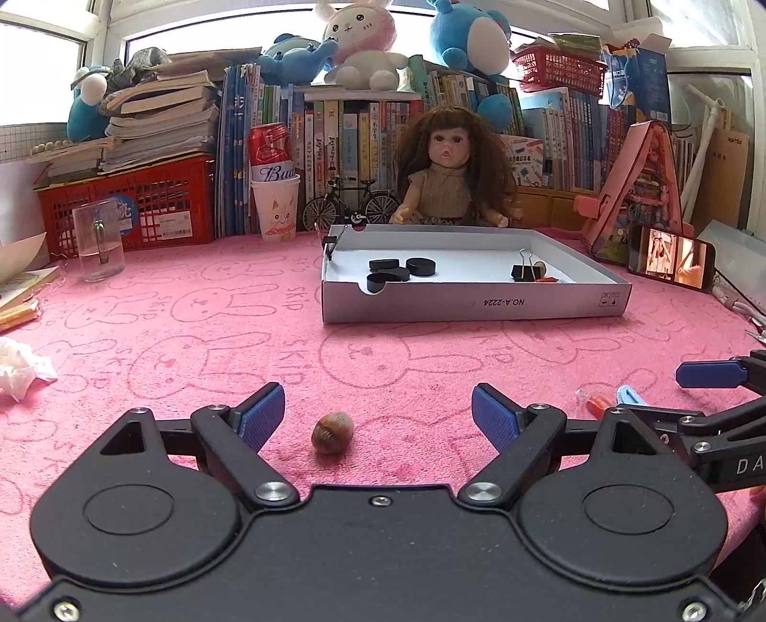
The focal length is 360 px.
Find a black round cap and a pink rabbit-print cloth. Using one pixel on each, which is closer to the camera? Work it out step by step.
Black round cap: at (421, 266), depth ≈ 39.2 cm
Pink rabbit-print cloth: at (192, 327), depth ≈ 27.3 cm
Compare the depths: 27.3 < 39.2
Answer: pink rabbit-print cloth
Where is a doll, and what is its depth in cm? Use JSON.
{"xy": [453, 167], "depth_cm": 52.6}
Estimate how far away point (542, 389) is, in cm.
20.9
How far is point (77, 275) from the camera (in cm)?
39.6
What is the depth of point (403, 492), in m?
0.060
